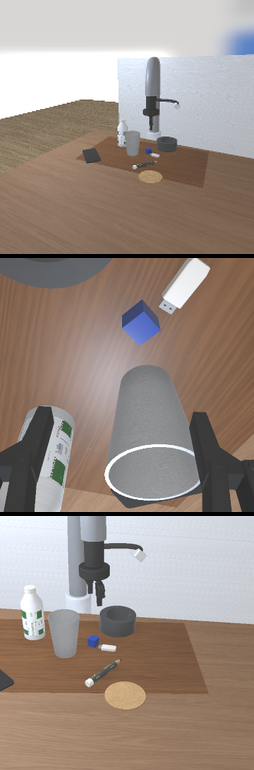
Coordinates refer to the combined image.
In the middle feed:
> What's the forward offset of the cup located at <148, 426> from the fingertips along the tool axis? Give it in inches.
About 1.6 in.
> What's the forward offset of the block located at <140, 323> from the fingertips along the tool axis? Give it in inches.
About 4.4 in.
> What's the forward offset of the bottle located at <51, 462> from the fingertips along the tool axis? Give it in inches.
About 2.3 in.
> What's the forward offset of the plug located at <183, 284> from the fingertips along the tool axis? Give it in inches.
About 5.0 in.
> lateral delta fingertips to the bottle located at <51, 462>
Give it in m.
Left: 0.072 m.
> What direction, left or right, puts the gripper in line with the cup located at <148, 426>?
Right.
